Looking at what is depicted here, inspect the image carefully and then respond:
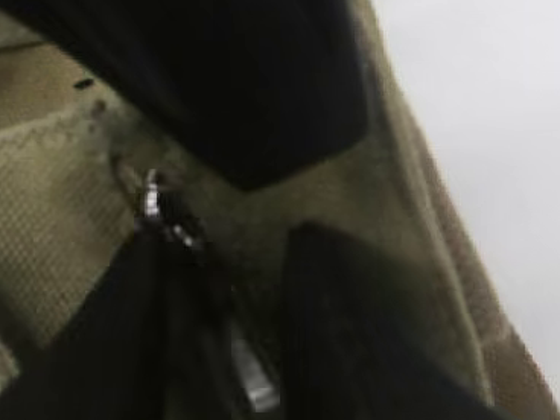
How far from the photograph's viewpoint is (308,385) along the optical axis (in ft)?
0.329

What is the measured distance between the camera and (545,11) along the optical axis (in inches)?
12.84

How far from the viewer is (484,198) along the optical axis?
310 mm

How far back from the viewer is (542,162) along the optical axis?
1.049ft

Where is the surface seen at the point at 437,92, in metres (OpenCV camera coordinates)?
(0.066, -0.050, 0.314)

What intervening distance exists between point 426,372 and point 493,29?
10.57 inches

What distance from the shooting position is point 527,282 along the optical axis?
31.1 cm

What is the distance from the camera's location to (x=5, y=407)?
75 mm

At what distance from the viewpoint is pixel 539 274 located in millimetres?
313

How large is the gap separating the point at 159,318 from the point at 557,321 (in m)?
0.242

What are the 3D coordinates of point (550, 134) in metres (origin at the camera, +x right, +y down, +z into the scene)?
(0.113, -0.032, 0.322)

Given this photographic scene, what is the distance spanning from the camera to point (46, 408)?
7.5 cm

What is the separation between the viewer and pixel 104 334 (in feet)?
0.292

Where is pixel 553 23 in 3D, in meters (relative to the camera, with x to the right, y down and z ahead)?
(0.118, -0.081, 0.326)
